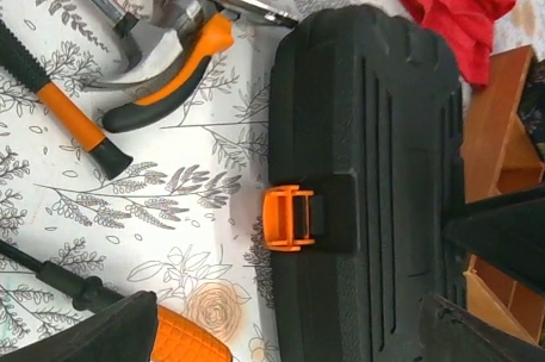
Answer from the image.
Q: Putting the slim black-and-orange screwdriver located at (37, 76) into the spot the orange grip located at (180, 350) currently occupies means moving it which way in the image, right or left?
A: right
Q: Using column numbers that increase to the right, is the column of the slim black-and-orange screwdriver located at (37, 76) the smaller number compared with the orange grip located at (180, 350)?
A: yes
